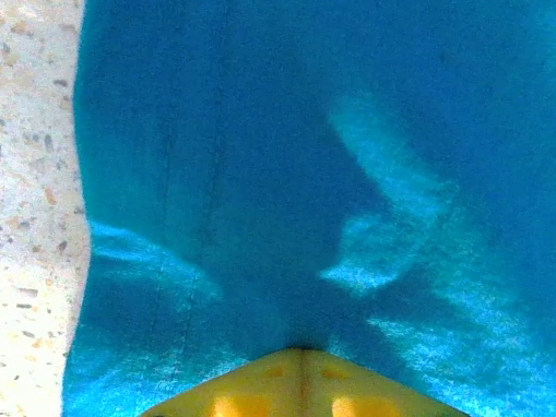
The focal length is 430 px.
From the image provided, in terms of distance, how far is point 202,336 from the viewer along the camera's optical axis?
92 mm

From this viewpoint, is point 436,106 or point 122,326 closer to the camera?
point 436,106

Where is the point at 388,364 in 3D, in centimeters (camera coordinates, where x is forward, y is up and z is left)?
(8.9, -3.3, -2.4)

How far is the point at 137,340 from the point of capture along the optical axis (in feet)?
0.31

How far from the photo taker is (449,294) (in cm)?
8.2

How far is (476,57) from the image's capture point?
6.7 centimetres

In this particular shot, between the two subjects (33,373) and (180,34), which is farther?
(33,373)

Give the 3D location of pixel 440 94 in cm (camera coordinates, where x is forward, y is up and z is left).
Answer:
(7.0, 1.9, -2.7)

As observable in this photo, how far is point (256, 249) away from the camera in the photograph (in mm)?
84

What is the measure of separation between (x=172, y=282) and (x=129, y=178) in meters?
0.02

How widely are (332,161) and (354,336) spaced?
0.04 meters

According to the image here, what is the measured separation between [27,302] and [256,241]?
0.175 feet

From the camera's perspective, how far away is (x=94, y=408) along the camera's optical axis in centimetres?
10.1

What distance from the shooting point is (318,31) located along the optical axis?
68 mm

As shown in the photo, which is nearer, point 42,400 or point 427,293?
point 427,293

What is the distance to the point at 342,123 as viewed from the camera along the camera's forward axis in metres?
0.07

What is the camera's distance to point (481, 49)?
6.6 cm

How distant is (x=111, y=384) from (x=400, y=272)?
7.0cm

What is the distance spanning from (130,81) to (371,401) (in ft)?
0.22

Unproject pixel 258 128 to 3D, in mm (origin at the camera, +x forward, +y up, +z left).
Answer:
(75, 14, 3)

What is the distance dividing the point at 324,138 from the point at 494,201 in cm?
3.3
